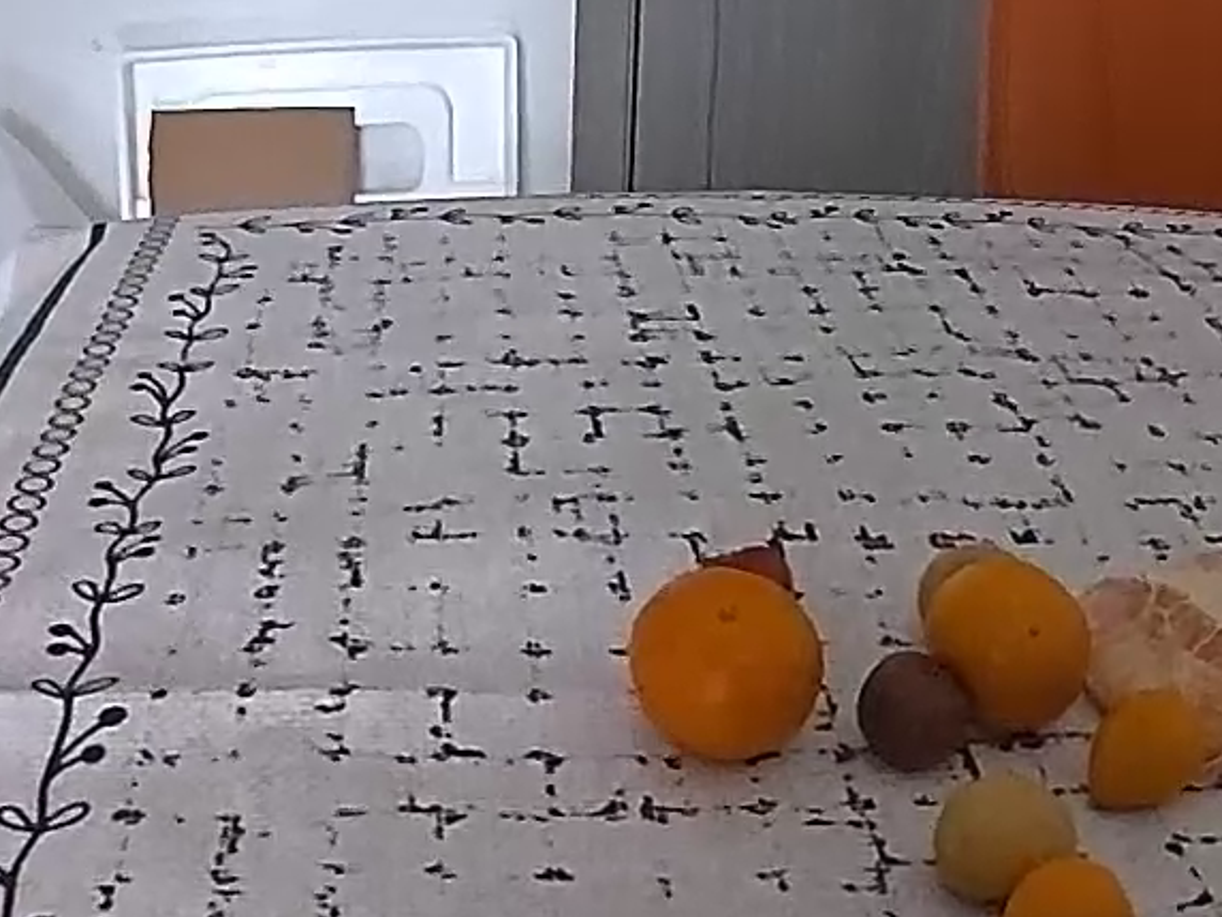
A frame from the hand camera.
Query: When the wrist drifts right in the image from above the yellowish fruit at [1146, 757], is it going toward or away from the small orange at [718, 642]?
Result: away from
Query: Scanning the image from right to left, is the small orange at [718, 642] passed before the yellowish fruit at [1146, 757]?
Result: no
